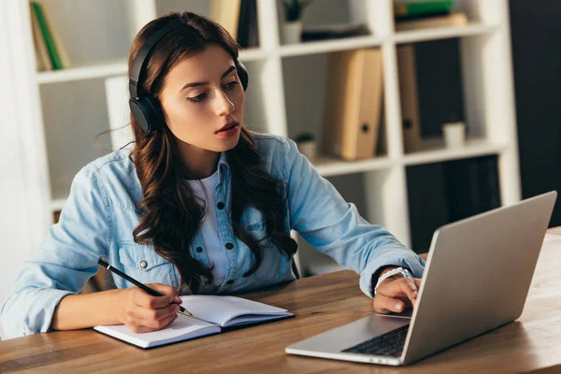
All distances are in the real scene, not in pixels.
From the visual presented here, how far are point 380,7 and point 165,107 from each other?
1579 mm

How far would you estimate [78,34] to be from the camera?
3.26 m

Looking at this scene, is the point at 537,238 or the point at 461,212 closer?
the point at 537,238

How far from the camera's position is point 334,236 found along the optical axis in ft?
6.26

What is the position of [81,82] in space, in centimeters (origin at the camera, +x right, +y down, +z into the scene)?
(-77, -40, 330)

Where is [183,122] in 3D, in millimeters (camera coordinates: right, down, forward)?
(-204, -137, 1808)

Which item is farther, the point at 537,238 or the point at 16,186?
the point at 16,186

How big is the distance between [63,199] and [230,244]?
4.26ft

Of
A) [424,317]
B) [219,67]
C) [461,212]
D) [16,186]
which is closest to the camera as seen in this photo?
[424,317]

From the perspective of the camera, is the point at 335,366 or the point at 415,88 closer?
the point at 335,366

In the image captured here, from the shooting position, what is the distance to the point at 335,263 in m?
3.45

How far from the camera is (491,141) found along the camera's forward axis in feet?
11.2

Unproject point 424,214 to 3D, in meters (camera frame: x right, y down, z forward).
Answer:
(0.62, 0.12, 3.70)

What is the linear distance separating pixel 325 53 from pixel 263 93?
500mm

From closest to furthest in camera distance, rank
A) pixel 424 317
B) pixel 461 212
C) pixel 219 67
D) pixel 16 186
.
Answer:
pixel 424 317, pixel 219 67, pixel 16 186, pixel 461 212

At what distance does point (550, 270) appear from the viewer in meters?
1.71

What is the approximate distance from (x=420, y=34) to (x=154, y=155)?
1.63 m

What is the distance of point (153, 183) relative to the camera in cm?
184

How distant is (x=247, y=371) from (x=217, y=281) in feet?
1.95

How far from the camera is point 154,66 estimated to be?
1793 mm

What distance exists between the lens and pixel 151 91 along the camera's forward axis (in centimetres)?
183

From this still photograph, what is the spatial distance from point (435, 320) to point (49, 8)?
241 cm

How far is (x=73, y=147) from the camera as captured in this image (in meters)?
3.33
